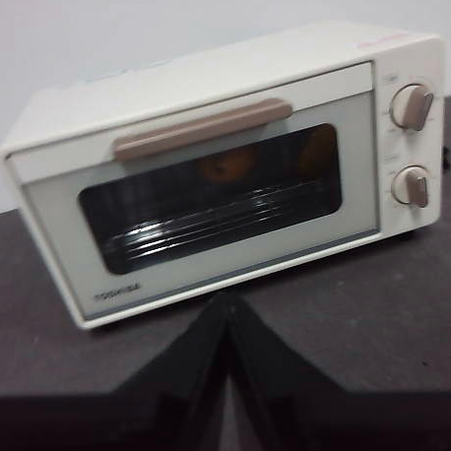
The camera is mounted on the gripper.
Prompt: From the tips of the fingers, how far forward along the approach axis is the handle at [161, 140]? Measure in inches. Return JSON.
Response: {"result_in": 8.5}

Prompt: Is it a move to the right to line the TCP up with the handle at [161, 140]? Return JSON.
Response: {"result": false}

